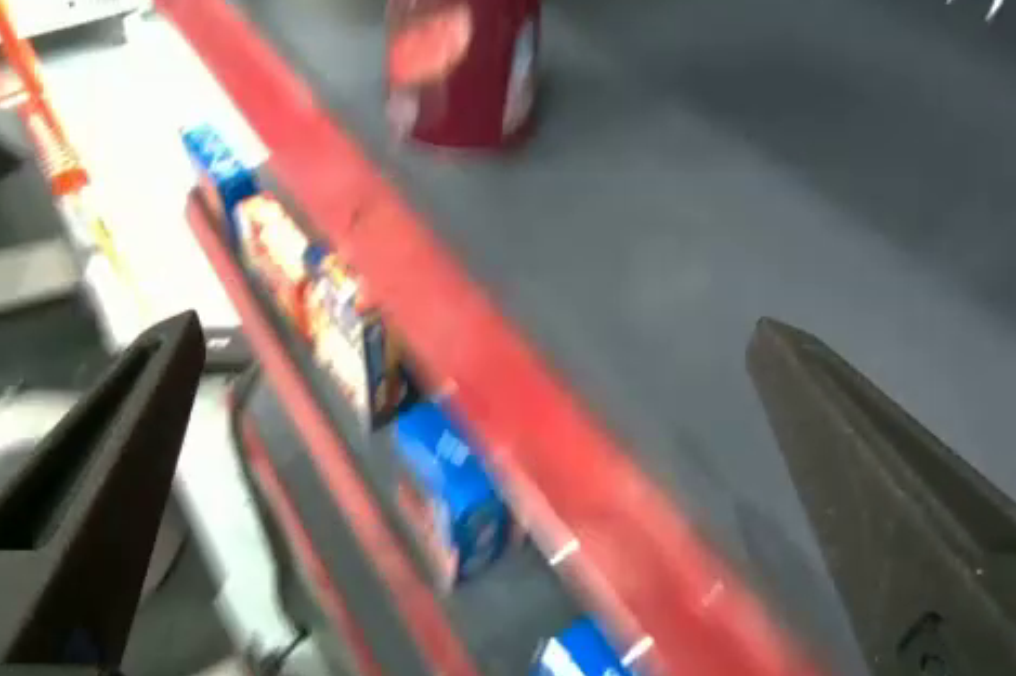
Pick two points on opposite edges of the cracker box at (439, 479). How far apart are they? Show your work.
Real span ≈ 14.2 cm
Edge pixels: (405, 409), (484, 568)
Span in pixels = √((484 − 405)² + (568 − 409)²) = 178 px
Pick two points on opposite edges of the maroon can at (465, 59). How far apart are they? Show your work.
Real span ≈ 5.8 cm
Edge pixels: (386, 59), (536, 59)
Span in pixels = 536 − 386 = 150 px
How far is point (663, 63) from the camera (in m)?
0.326
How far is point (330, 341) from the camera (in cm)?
64.7
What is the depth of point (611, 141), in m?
0.296
